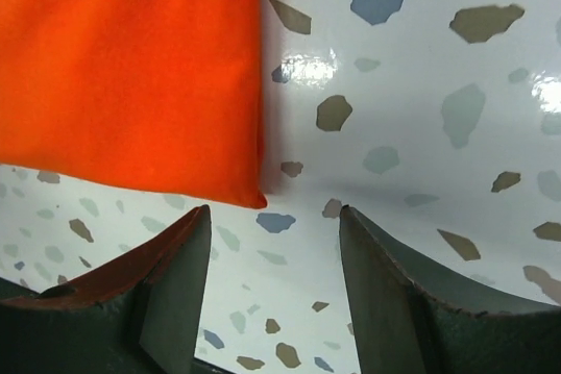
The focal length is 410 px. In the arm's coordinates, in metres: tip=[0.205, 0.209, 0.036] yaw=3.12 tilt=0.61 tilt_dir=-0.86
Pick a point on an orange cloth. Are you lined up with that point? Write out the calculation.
Orange cloth: pixel (99, 30)
Spot straight below the gripper: (303, 184)
Error right in the image ≈ -0.078 m
Error up in the image ≈ 0.060 m
Image right, in the arm's axes = (cos(yaw), sin(yaw)) = (cos(3.12), sin(3.12)) = (-1.000, 0.022)
Image up, in the arm's axes = (-sin(yaw), cos(yaw)) = (-0.022, -1.000)
Move = error right × image right + error up × image up = -0.078 × (-1.000, 0.022) + 0.060 × (-0.022, -1.000) = (0.077, -0.062) m
Target = tip + move = (0.205, 0.209) + (0.077, -0.062) = (0.282, 0.147) m
Length of the move = √(0.077² + (-0.062)²) = 0.099 m
Lined up (within 0.02 m)? 0.099 ≥ 0.02, so no
